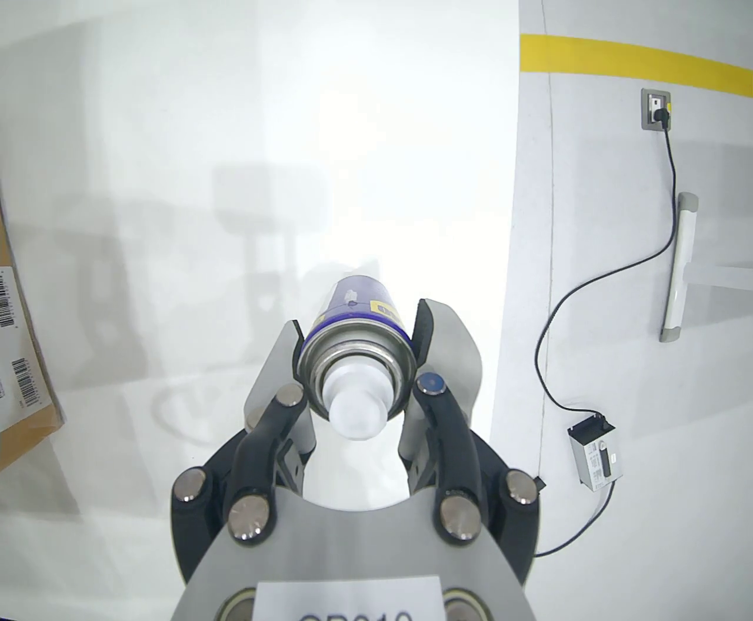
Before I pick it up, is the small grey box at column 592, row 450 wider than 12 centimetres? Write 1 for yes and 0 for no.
1
